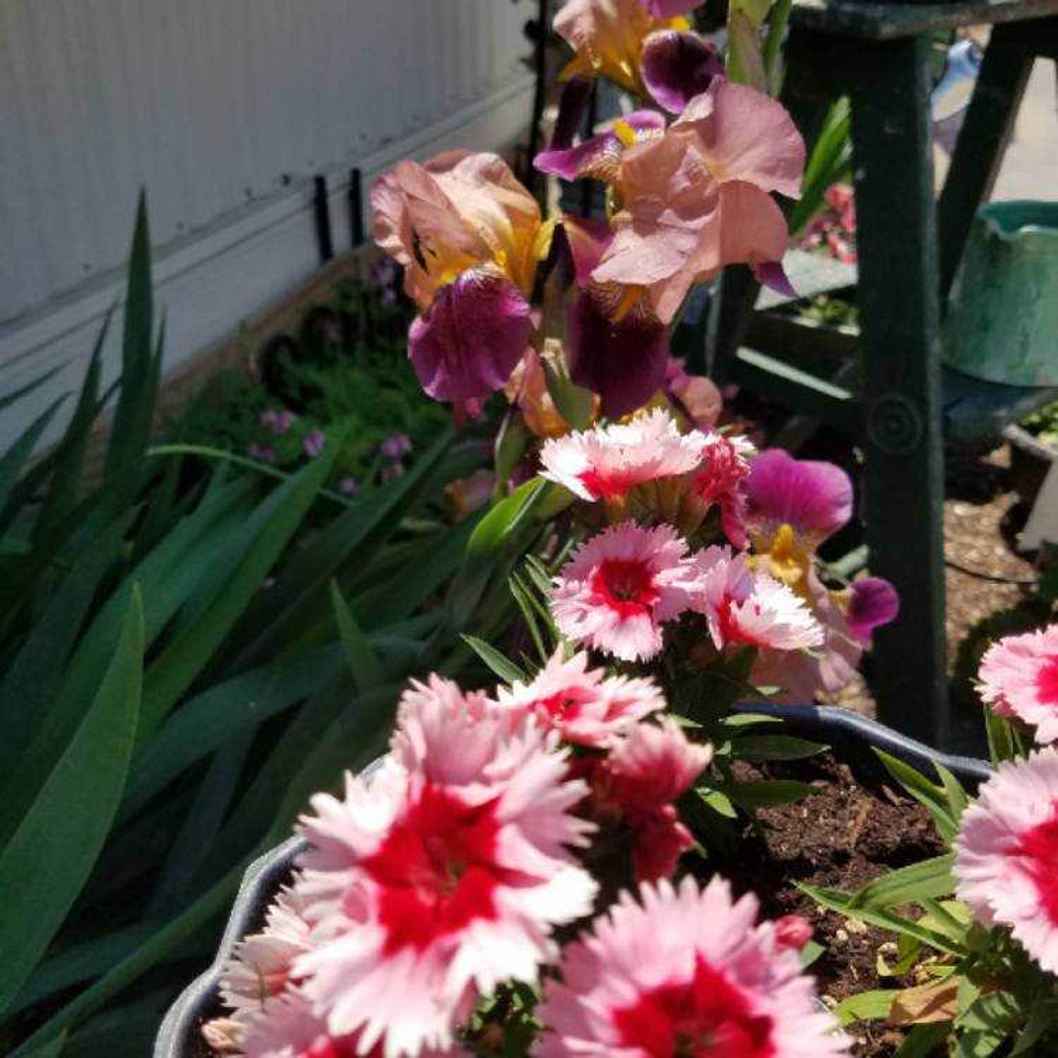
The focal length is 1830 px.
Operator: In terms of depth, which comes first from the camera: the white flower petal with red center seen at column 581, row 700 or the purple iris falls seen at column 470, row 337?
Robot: The white flower petal with red center
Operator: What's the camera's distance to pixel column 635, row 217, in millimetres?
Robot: About 583 millimetres
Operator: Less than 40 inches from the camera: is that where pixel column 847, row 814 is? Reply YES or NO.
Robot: YES
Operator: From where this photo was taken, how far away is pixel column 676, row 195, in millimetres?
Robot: About 575 millimetres
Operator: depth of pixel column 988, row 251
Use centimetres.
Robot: About 89.2 centimetres
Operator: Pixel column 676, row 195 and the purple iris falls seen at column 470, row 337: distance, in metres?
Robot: About 0.085 metres
